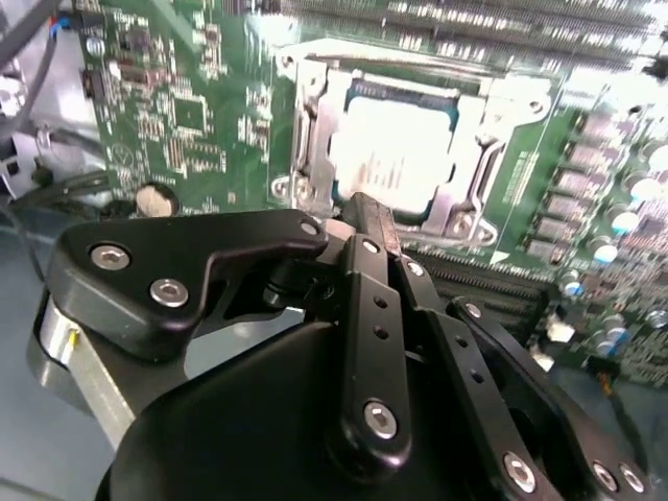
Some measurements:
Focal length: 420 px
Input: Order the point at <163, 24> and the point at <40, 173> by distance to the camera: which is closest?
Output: the point at <163, 24>
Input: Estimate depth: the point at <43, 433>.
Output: 0.154 meters
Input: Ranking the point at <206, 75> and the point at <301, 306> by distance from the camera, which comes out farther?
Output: the point at <206, 75>
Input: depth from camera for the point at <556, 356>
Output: 0.189 meters
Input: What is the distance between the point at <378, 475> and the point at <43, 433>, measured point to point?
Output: 0.154 meters
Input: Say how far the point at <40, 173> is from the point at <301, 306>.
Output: 0.222 meters
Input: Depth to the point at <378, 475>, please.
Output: 0.061 meters
